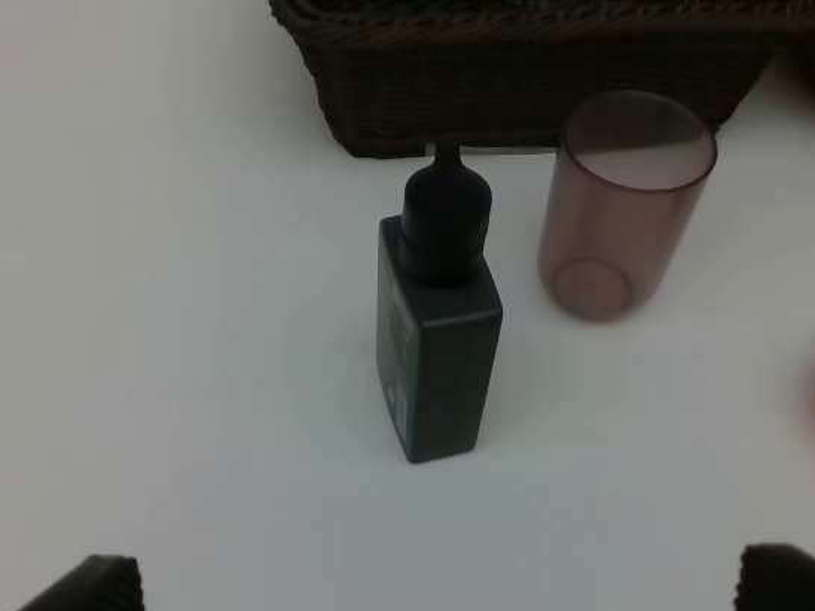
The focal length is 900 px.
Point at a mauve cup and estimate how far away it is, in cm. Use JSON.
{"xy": [635, 161], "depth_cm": 41.4}
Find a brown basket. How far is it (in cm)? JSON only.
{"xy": [414, 72], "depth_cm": 46.6}
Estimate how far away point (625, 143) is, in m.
0.414
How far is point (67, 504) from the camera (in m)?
0.391
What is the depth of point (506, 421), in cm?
42.9
